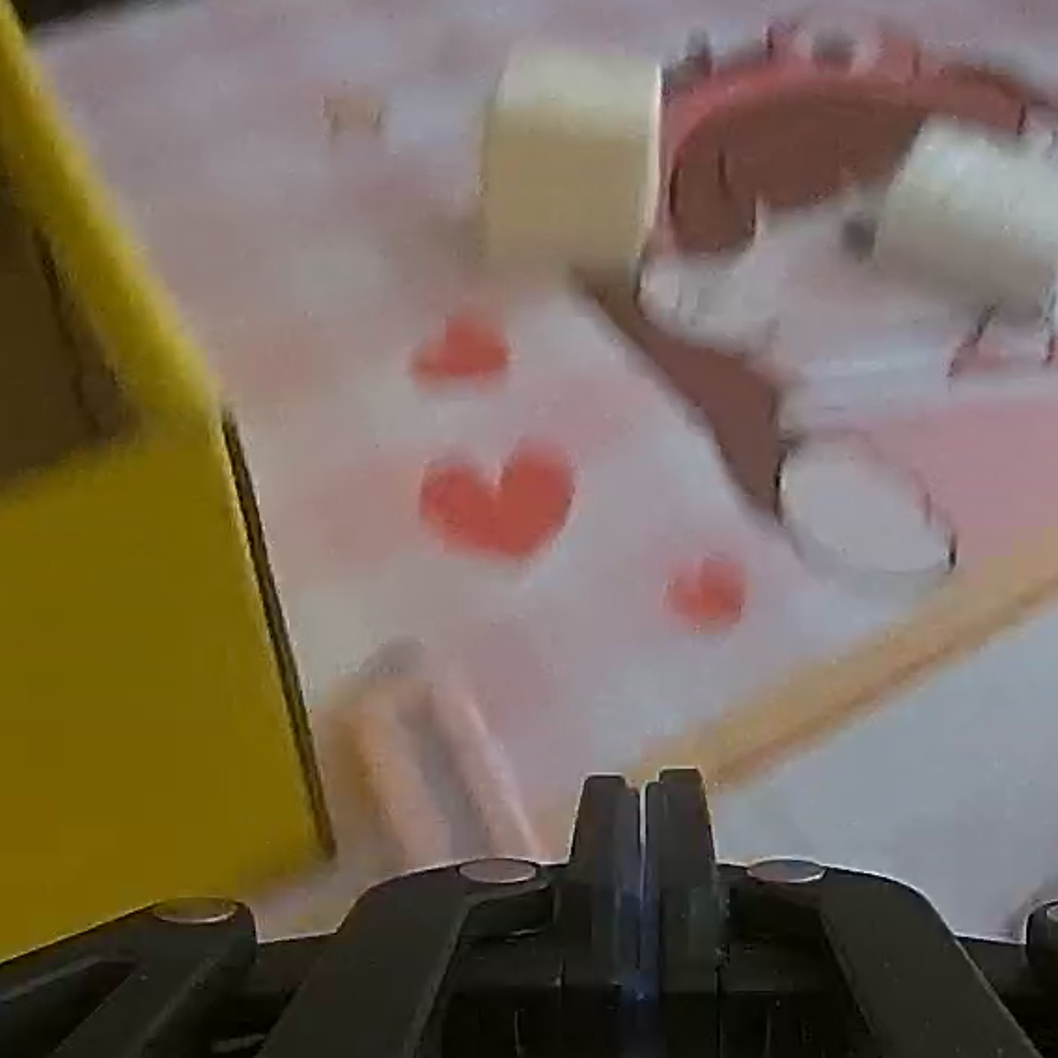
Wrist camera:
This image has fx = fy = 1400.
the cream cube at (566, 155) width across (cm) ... 4.3
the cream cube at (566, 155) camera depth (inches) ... 12.9
